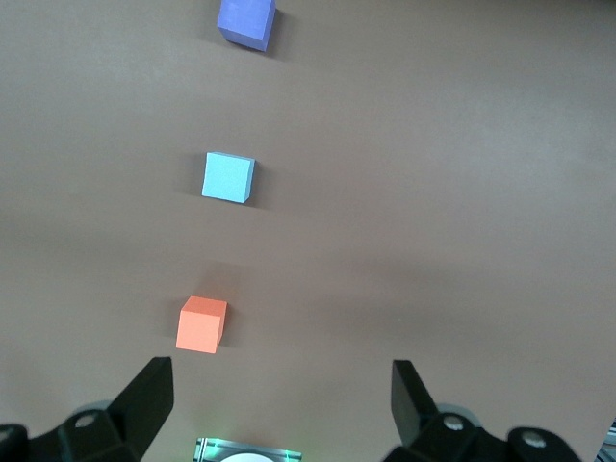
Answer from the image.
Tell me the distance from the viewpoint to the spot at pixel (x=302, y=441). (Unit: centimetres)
68.4 cm
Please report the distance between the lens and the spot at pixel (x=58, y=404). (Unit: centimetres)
64.0 cm
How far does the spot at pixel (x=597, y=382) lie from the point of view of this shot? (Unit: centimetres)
69.0 cm
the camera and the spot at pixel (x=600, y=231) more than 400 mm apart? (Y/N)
Y
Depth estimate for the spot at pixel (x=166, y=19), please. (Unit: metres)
0.512 m
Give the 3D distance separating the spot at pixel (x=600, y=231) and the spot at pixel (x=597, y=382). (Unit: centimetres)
29.5 cm
